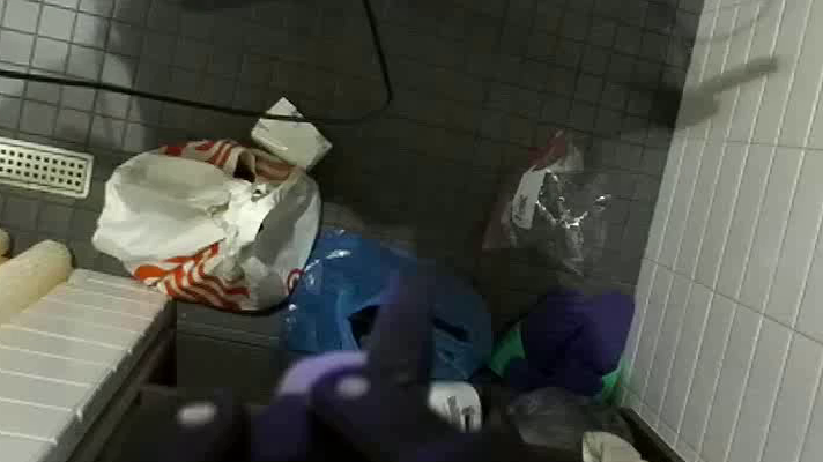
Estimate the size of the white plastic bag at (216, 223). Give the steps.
Real size ≈ 32.7 cm
Edge pixels: (105, 195), (311, 247)
Size in pixels = √((311 − 105)² + (247 − 195)²) = 212 px
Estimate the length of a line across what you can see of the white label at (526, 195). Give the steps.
Real size ≈ 9.9 cm
Edge pixels: (518, 225), (533, 170)
Size in pixels = √((533 − 518)² + (225 − 170)²) = 57 px
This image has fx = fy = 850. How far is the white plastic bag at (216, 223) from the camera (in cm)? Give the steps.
Distance = focal length × real size / size in pixels = 850 × 32.7 / 212 = 131.1 cm
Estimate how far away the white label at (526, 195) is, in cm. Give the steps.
Distance = focal length × real size / size in pixels = 850 × 9.9 / 57 = 147.6 cm
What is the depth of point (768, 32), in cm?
131.3
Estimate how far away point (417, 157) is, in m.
1.470
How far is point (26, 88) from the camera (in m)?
1.323
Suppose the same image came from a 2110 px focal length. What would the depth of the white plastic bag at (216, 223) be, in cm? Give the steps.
Distance = focal length × real size / size in pixels = 2110 × 32.7 / 212 = 325.5 cm
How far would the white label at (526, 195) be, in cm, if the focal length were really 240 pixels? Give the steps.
Distance = focal length × real size / size in pixels = 240 × 9.9 / 57 = 41.7 cm
